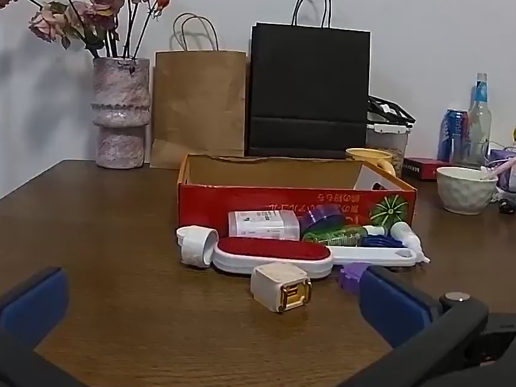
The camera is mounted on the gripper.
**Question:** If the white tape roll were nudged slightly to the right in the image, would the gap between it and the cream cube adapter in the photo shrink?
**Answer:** yes

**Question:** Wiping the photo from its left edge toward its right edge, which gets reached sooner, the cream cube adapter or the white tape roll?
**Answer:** the white tape roll

